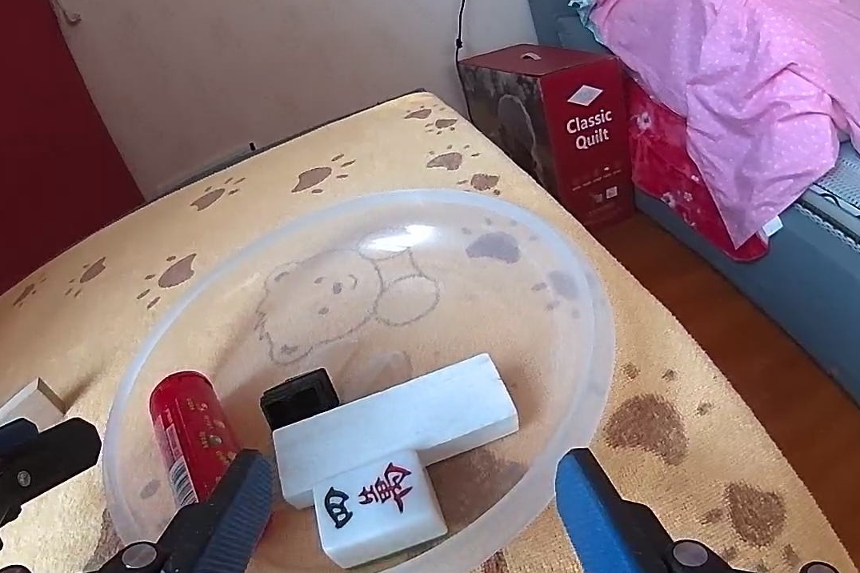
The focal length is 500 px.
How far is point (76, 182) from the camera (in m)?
1.095
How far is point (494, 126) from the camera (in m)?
1.460
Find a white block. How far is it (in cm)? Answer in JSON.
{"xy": [415, 417], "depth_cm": 17.6}
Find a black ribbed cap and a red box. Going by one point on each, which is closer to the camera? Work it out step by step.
Black ribbed cap: pixel (298, 394), depth ≈ 18.8 cm
Red box: pixel (558, 130), depth ≈ 120.5 cm
Compare the depths: 18.8 < 120.5
Answer: black ribbed cap
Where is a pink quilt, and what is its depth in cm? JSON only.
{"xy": [774, 26], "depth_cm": 64.7}
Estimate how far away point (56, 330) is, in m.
0.369
